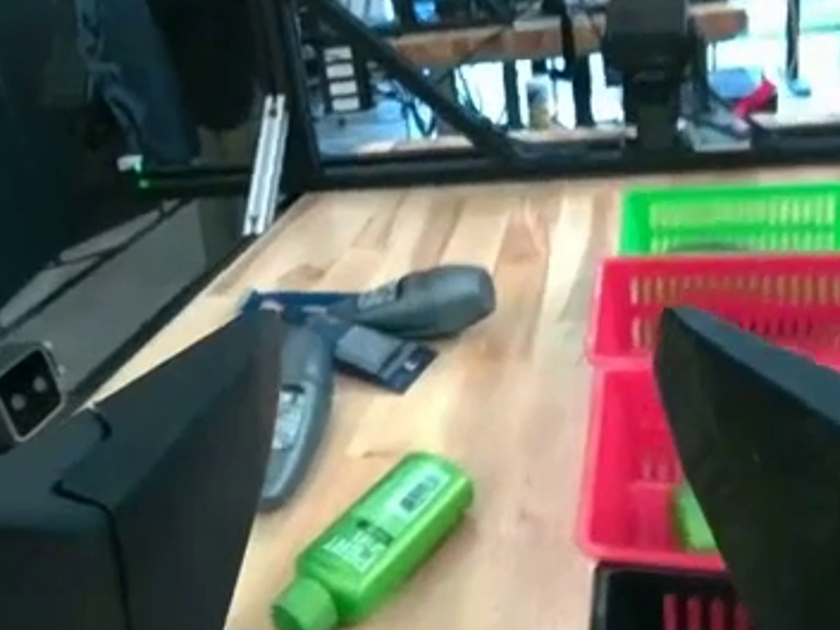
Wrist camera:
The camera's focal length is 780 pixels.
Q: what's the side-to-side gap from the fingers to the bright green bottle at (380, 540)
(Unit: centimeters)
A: 2.3 cm left.
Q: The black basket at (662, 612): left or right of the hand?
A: Right.
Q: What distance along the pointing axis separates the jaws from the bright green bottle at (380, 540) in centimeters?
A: ~15.0 cm.
